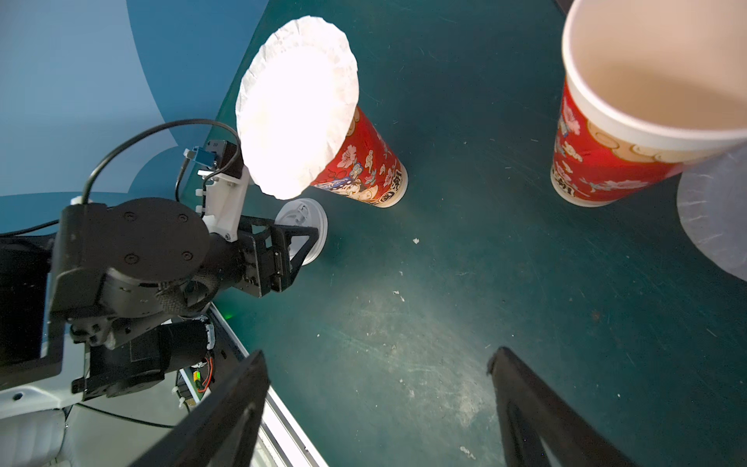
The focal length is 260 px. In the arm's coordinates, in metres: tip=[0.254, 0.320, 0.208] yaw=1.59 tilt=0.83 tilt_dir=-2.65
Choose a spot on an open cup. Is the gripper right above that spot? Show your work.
Open cup: at (598, 169)
Where the gripper would land: (460, 325)
Offset right in the image ≈ 0.101 m
Offset up in the image ≈ 0.092 m
Image right, in the arm's axes = (cos(yaw), sin(yaw)) = (cos(1.59), sin(1.59)) = (-0.019, 1.000)
Image up, in the arm's axes = (-sin(yaw), cos(yaw)) = (-1.000, -0.019)
Move = offset right × image right + offset up × image up = 0.101 × (-0.019, 1.000) + 0.092 × (-1.000, -0.019) = (-0.094, 0.099) m
New position = tip + move = (0.254, 0.320) + (-0.094, 0.099) = (0.160, 0.419) m
Length of the move = √((-0.094)² + 0.099²) = 0.137 m
Lined up (within 0.02 m)? 0.137 ≥ 0.02, so no
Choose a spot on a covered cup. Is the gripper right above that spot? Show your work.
Covered cup: at (363, 161)
Where the gripper would land: (460, 325)
Offset right in the image ≈ -0.049 m
Offset up in the image ≈ 0.126 m
Image right, in the arm's axes = (cos(yaw), sin(yaw)) = (cos(1.59), sin(1.59)) = (-0.019, 1.000)
Image up, in the arm's axes = (-sin(yaw), cos(yaw)) = (-1.000, -0.019)
Move = offset right × image right + offset up × image up = -0.049 × (-0.019, 1.000) + 0.126 × (-1.000, -0.019) = (-0.125, -0.051) m
New position = tip + move = (0.254, 0.320) + (-0.125, -0.051) = (0.129, 0.269) m
Length of the move = √((-0.125)² + (-0.051)²) = 0.135 m
Lined up (within 0.02 m)? 0.135 ≥ 0.02, so no
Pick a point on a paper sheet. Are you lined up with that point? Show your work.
Paper sheet: at (297, 106)
Where the gripper would land: (460, 325)
Offset right in the image ≈ -0.064 m
Offset up in the image ≈ 0.138 m
Image right, in the arm's axes = (cos(yaw), sin(yaw)) = (cos(1.59), sin(1.59)) = (-0.019, 1.000)
Image up, in the arm's axes = (-sin(yaw), cos(yaw)) = (-1.000, -0.019)
Move = offset right × image right + offset up × image up = -0.064 × (-0.019, 1.000) + 0.138 × (-1.000, -0.019) = (-0.137, -0.067) m
New position = tip + move = (0.254, 0.320) + (-0.137, -0.067) = (0.117, 0.253) m
Length of the move = √((-0.137)² + (-0.067)²) = 0.153 m
Lined up (within 0.02 m)? 0.153 ≥ 0.02, so no
